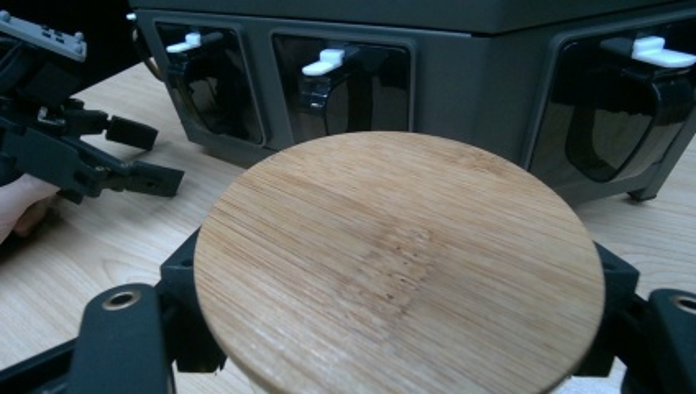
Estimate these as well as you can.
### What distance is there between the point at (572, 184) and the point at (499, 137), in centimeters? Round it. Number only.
6

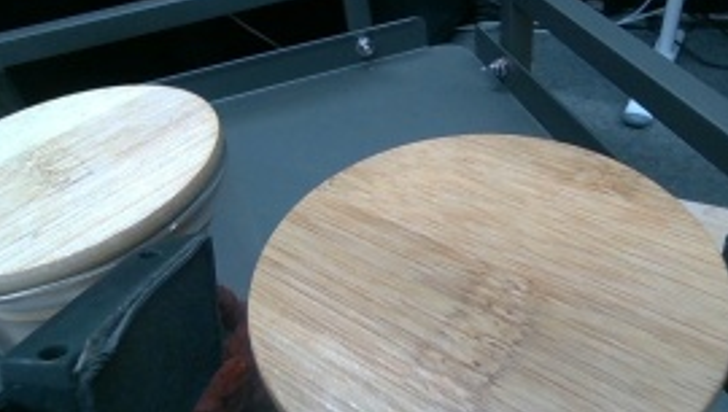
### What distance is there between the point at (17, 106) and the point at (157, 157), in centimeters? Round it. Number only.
10

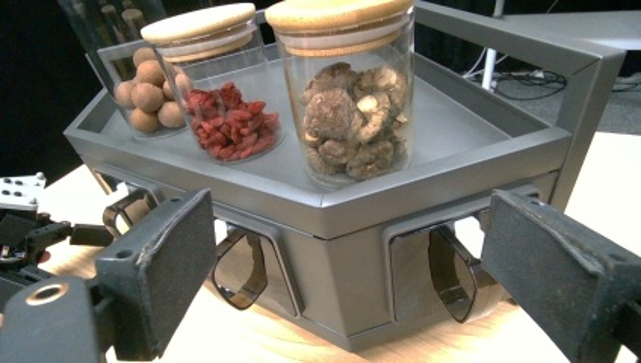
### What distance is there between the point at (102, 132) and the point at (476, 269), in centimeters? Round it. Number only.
33

